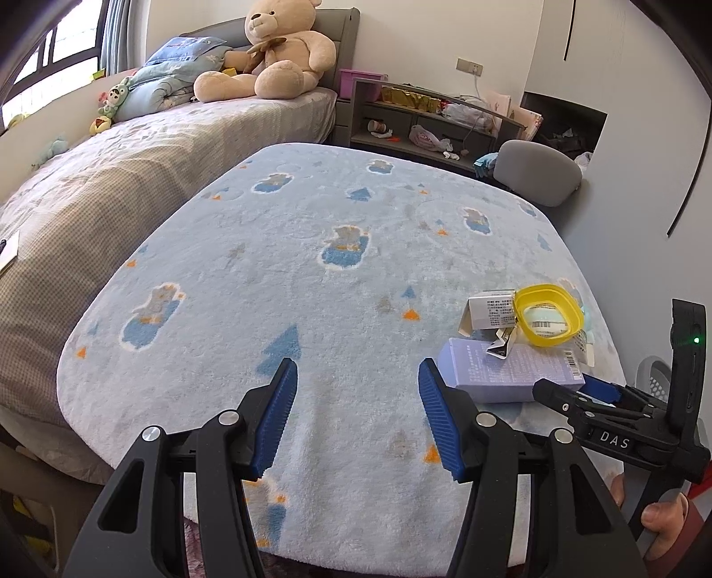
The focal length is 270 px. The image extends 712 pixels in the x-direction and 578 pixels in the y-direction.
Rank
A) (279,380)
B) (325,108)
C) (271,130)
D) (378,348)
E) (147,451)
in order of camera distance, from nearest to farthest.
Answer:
1. (147,451)
2. (279,380)
3. (378,348)
4. (271,130)
5. (325,108)

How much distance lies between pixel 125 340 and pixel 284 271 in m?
0.182

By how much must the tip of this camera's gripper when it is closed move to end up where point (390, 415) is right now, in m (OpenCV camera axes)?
(0.025, 0.048, 0.060)

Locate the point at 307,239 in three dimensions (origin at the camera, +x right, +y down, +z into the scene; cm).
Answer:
(-5.9, -7.5, 31.5)

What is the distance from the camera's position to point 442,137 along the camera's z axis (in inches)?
50.28

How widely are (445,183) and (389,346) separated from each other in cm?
42.7

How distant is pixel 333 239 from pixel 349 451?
0.236m

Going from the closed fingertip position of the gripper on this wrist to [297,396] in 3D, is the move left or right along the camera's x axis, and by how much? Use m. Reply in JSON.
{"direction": "left", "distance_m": 0.044}

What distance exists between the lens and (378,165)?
516 mm

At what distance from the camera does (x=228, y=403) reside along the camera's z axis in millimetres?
176

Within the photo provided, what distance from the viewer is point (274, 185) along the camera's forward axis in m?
0.404

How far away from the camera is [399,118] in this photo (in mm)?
1252

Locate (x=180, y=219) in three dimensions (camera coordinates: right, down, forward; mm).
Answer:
(-253, -120, 320)

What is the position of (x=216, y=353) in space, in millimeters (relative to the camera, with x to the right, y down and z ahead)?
(-116, 41, 202)

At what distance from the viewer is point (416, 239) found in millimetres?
344

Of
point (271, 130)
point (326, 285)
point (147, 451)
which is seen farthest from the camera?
point (271, 130)

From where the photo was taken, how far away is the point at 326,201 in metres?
0.382

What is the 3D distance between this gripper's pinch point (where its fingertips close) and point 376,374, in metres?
0.086

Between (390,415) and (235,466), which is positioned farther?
(390,415)

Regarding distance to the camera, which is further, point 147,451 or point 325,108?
point 325,108

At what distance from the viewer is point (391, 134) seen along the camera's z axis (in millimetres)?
1247

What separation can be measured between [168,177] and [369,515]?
2.040 feet

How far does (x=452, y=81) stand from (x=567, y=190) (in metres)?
1.131

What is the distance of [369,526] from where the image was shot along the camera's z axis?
0.133 m

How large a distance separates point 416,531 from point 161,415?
202mm

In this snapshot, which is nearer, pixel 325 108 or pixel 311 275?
pixel 311 275

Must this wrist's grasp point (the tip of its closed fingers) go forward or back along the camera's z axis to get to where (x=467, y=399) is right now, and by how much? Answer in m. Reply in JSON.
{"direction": "back", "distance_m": 0.042}
